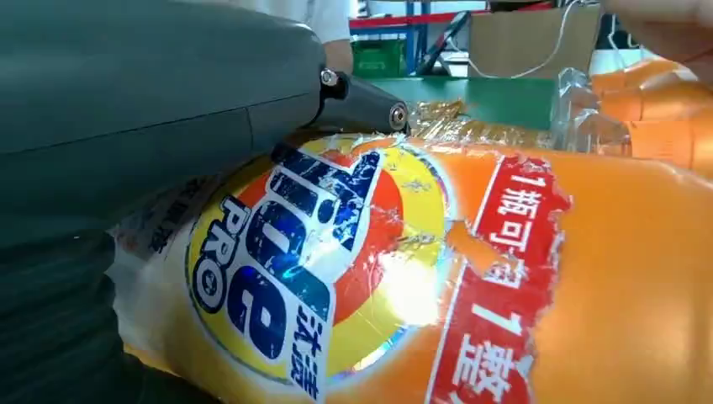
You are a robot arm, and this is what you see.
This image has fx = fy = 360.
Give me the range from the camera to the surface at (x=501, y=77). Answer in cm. ~65.3 cm
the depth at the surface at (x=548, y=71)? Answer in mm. ~618 mm
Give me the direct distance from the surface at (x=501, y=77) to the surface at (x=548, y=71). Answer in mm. ~77 mm
